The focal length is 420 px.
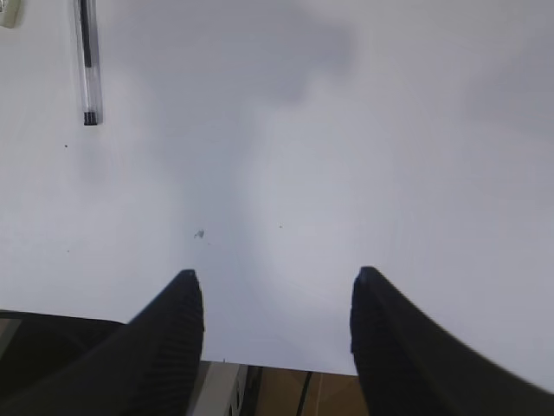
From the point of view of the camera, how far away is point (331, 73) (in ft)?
0.91

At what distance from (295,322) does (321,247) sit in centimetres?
6.1

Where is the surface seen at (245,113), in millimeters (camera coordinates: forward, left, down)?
(283, 22, -52)

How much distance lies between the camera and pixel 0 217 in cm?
29.8

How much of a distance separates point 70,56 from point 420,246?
0.27 metres

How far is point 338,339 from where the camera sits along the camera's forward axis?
0.32m

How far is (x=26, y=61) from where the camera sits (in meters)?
0.28

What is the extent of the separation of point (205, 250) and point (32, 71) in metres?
0.16

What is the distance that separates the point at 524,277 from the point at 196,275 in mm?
233

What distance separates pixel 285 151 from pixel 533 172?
0.17 meters

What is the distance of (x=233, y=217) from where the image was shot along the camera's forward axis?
297 millimetres

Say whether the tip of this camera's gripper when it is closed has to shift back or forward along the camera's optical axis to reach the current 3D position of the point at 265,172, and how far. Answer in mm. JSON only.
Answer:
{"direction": "forward", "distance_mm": 169}

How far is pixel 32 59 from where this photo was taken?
10.90 inches

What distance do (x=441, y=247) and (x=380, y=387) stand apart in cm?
22.4

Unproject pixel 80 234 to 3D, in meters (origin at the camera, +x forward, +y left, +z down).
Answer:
(0.300, 0.139, 0.030)

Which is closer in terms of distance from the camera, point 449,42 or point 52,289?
point 449,42

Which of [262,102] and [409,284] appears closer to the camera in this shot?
[262,102]

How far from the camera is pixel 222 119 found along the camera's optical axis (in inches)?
11.16

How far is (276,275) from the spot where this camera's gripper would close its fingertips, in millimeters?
188

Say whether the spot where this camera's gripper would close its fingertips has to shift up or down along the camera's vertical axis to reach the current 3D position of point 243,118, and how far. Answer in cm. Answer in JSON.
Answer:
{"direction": "up", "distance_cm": 7.4}

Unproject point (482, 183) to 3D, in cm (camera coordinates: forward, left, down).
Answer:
(29.1, -13.8, -0.6)

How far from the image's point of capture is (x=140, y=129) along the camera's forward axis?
0.937ft

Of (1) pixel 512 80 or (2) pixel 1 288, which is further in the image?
(2) pixel 1 288

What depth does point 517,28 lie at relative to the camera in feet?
0.89

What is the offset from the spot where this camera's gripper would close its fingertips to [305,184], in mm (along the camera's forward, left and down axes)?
(171, -19, -31)
